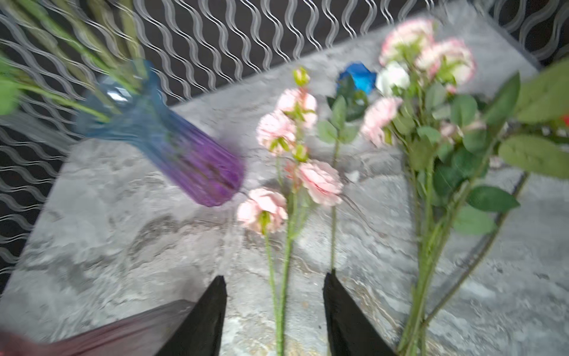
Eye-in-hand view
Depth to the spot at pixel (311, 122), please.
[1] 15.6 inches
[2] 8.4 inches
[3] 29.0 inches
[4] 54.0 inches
1

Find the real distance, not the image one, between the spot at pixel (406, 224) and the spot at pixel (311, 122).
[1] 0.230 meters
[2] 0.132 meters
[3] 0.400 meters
1

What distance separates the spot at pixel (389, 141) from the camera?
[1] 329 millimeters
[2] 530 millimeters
1

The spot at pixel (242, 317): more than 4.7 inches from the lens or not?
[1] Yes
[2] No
1

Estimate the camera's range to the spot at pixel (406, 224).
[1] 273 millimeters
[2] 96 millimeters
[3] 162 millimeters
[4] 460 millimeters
1

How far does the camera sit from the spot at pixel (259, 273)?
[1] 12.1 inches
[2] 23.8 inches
1

